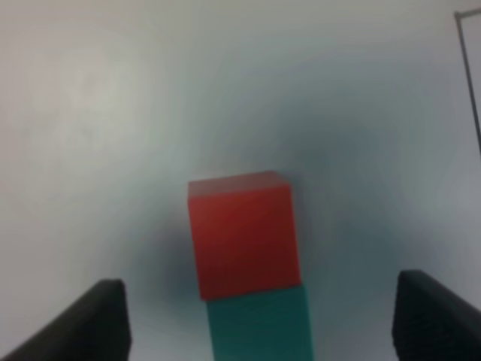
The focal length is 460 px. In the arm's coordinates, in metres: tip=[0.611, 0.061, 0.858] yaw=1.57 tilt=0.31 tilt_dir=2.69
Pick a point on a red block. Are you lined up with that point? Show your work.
Red block: at (242, 233)
Where the gripper would land: (221, 238)
Error right in the image ≈ 0.009 m
Error up in the image ≈ 0.002 m
Image right, in the arm's axes = (cos(yaw), sin(yaw)) = (cos(1.57), sin(1.57)) = (0.001, 1.000)
Image up, in the arm's axes = (-sin(yaw), cos(yaw)) = (-1.000, 0.001)
Move = error right × image right + error up × image up = 0.009 × (0.001, 1.000) + 0.002 × (-1.000, 0.001) = (-0.002, 0.009) m
Target = tip + move = (0.611, 0.061) + (-0.002, 0.009) = (0.609, 0.070) m
Distance to move = √((-0.002)² + 0.009²) = 0.009 m
Lined up (within 0.02 m)? 0.009 < 0.02, so yes
